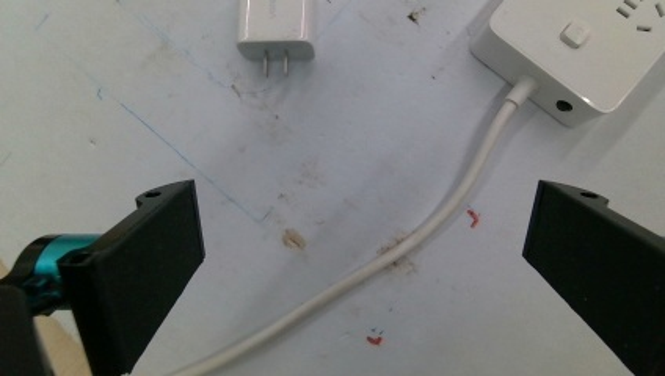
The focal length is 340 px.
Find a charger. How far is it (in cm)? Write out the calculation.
Pixel: (275, 22)
Endpoints: (239, 38), (311, 38)
Apparent size = 311 − 239 = 72 px
True size ≈ 4.4 cm
Depth = focal length × true size / apparent size = 340 × 4.4 / 72 = 20.8 cm
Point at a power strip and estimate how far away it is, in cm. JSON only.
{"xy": [585, 44], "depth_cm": 18.8}
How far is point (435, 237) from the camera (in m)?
0.210
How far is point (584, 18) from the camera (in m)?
0.189
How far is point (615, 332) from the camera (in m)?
0.072
